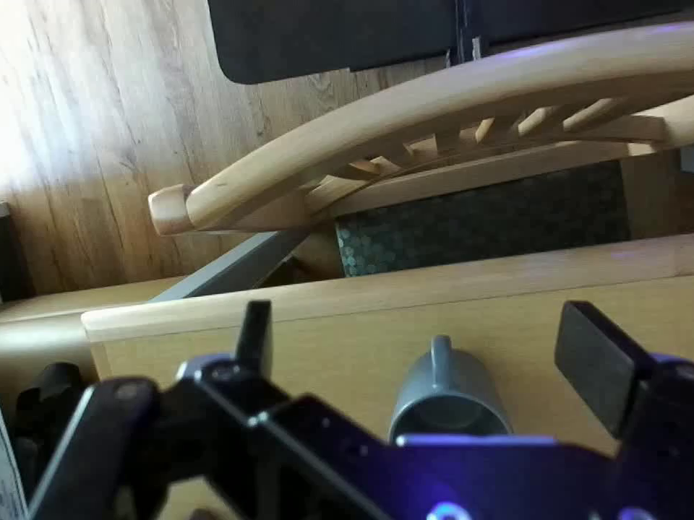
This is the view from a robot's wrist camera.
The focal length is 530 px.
Which sits further from the lens, pixel (x=366, y=50) or pixel (x=559, y=269)?
=> pixel (x=366, y=50)
What's the depth of pixel (x=22, y=157) in this frame in centimetres? Leave out the unit.
=> 126.1
How far are pixel (x=353, y=406) and pixel (x=366, y=50) from each other in centimetres? Leave out the unit.
=> 55.4
Is pixel (x=353, y=406) further back in the scene than pixel (x=76, y=77)?
=> nope
How far away does pixel (x=179, y=162) sit from the point where this was shot in centimetres? Leave out the unit.
=> 122.1
distance from camera to pixel (x=44, y=451) in centimetres? Leave out the unit.
=> 85.4
Kindly provide the distance between pixel (x=559, y=269) and pixel (x=22, y=157). Answer in centimetres. Leave out the unit.
=> 130.1
